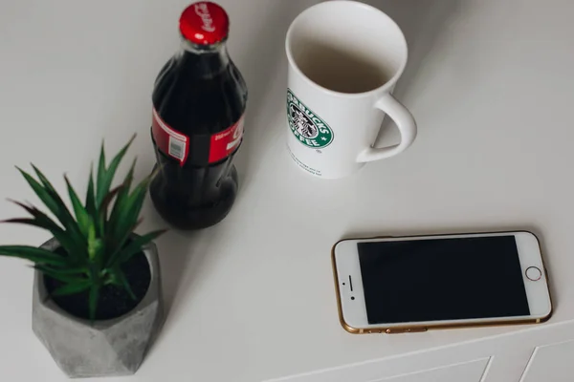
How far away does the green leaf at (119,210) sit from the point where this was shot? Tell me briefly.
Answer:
Looks like 75.0 centimeters.
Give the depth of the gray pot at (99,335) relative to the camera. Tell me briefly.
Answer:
The gray pot at (99,335) sits about 76.0 centimeters away.
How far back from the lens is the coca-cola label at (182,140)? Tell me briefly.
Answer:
I'd estimate 78.8 centimeters.
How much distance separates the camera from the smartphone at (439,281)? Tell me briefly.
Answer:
About 87.8 centimeters from the camera.
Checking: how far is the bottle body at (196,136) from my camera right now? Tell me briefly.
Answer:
That's 78.4 centimeters.
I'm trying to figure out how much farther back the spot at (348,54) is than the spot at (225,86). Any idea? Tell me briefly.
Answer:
It's 13.0 centimeters deeper.
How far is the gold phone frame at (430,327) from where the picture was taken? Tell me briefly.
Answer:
I'd say 86.2 centimeters.
